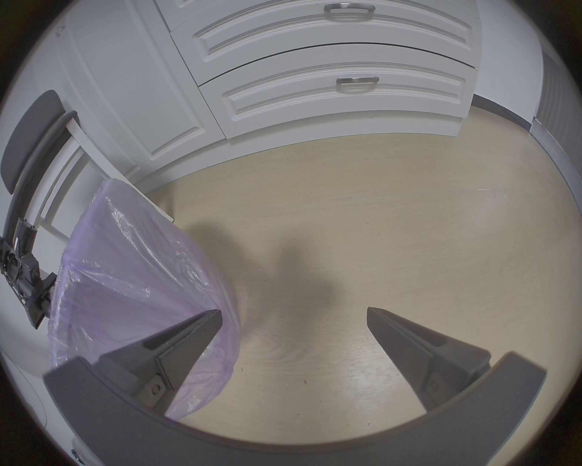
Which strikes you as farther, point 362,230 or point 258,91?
point 258,91

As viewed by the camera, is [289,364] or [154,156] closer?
[289,364]

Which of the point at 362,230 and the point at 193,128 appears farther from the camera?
the point at 193,128

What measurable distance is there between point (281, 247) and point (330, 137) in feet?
1.262

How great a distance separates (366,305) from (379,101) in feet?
1.589

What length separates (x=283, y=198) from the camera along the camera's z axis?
355 mm

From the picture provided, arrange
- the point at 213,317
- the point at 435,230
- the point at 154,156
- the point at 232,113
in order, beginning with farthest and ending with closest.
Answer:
the point at 154,156 → the point at 232,113 → the point at 435,230 → the point at 213,317

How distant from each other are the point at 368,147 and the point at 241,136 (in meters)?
0.384

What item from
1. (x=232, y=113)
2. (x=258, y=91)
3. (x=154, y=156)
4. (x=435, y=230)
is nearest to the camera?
(x=435, y=230)

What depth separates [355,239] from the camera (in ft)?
0.862

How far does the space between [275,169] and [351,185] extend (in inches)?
8.34

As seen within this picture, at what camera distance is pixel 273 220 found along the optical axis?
328mm

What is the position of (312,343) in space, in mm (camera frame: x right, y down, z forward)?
(31, 159, 200)

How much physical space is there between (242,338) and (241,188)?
35.7 cm

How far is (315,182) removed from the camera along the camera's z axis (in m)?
0.355

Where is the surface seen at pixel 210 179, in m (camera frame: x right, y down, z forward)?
(-0.276, -0.184, 0.491)

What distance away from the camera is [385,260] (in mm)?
231

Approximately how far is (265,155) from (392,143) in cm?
39.2

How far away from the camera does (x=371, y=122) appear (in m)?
0.375

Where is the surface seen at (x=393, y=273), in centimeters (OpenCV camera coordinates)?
(16.2, 6.3, 21.8)

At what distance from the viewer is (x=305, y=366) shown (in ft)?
0.607

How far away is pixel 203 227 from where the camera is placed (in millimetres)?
375

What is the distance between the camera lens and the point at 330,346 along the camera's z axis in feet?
0.627
